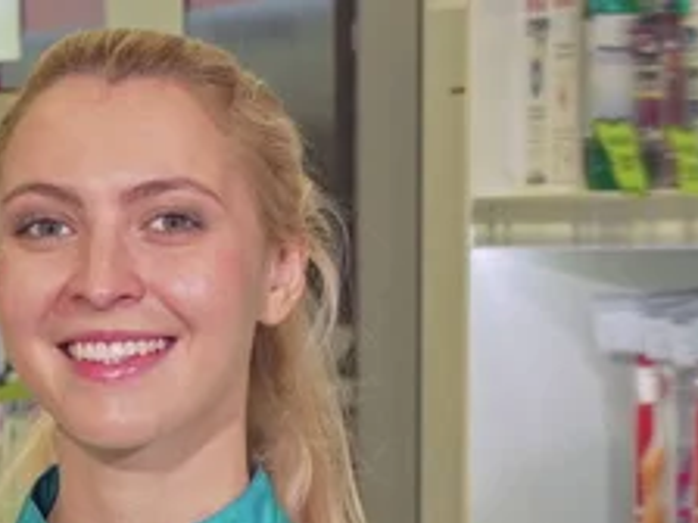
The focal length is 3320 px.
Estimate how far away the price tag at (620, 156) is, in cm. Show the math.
Edge pixels: (609, 119), (643, 193)
Real size ≈ 8.8 cm
Size in the image = √((643 - 609)² + (193 - 119)²) = 81 px
Depth = focal length × real size / size in the image = 3320 × 8.8 / 81 = 360.7 cm
